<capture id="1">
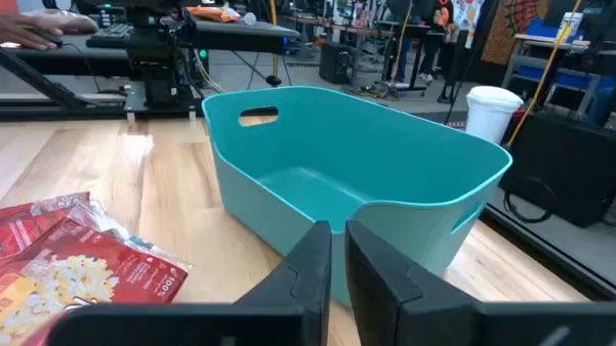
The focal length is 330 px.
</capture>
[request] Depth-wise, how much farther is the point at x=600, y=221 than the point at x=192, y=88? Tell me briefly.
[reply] 132.7 cm.
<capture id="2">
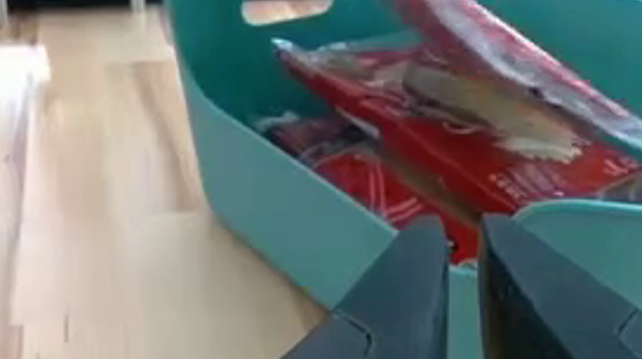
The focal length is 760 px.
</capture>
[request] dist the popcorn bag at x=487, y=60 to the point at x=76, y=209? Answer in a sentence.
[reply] It's about 21.9 cm.
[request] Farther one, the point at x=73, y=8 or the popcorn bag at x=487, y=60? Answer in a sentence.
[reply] The point at x=73, y=8, it's more distant.
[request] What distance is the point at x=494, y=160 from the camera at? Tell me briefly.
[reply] Estimated at 31.5 cm.
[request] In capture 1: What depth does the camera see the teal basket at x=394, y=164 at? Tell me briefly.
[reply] Around 38.3 cm.
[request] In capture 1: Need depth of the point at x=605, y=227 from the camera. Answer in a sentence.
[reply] The depth is 196.4 cm.
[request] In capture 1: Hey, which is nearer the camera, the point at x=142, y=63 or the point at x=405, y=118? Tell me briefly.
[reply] Closer: the point at x=405, y=118
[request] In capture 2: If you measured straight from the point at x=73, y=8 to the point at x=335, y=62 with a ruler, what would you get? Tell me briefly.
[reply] About 36.6 cm apart.
